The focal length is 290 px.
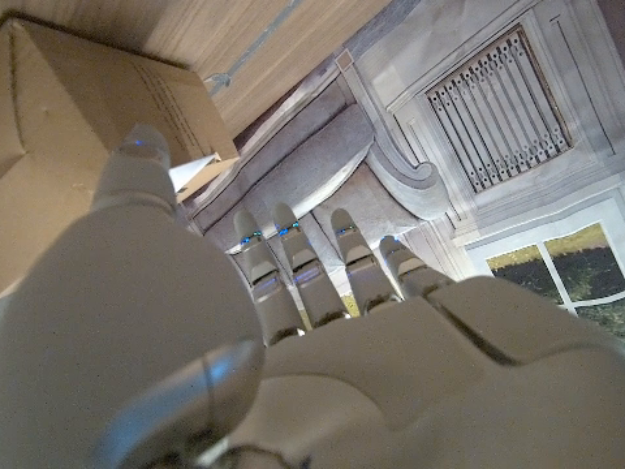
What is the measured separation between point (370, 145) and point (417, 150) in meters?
0.084

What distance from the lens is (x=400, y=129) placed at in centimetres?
53.5

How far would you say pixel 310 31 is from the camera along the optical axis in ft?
1.229

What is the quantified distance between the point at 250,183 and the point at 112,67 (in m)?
0.530

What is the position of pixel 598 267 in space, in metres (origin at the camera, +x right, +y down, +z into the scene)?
(0.461, 0.051, 0.499)

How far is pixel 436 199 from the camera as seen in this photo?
1.833 ft

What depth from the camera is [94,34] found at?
166mm

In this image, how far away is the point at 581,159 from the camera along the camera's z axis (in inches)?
18.11

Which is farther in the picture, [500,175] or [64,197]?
[500,175]

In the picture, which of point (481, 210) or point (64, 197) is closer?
point (64, 197)

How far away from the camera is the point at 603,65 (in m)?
0.417

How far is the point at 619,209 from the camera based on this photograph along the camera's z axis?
467mm

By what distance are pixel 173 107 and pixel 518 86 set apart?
1.597 ft

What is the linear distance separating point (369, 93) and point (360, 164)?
0.390 ft

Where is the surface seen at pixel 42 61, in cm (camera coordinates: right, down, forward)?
(-12.6, -7.4, 12.9)

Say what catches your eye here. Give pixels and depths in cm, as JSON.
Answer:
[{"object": "brown cardboard box", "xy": [46, 143], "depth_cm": 13.8}]

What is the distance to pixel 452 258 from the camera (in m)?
0.596

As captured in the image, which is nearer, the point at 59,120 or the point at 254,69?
the point at 59,120
